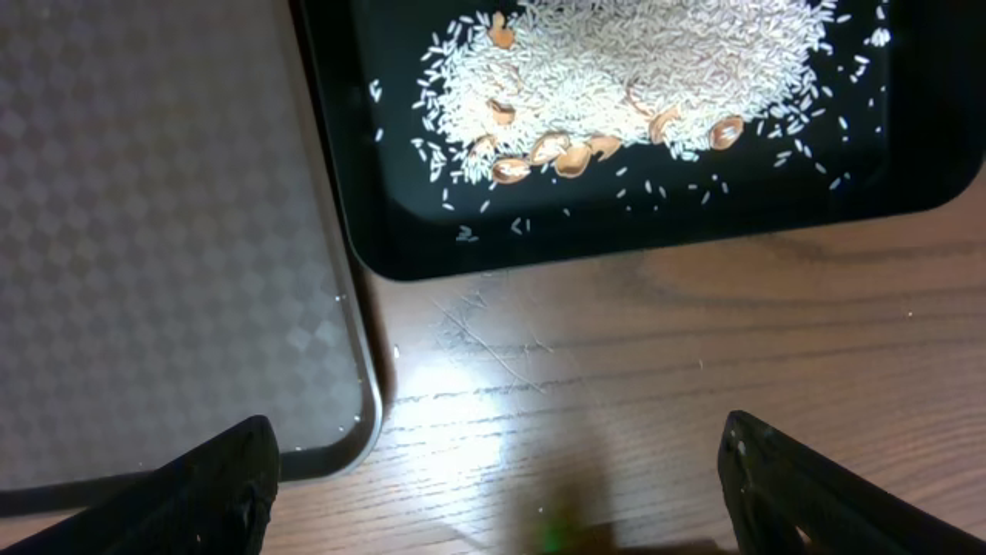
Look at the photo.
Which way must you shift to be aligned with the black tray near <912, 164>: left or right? right
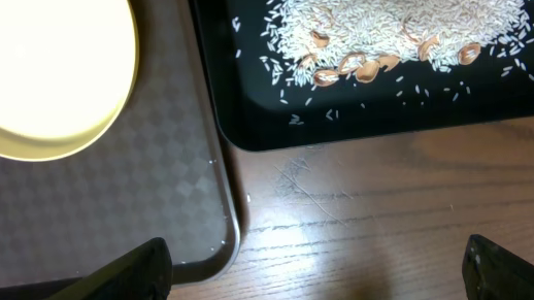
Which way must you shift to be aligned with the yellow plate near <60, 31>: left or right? left
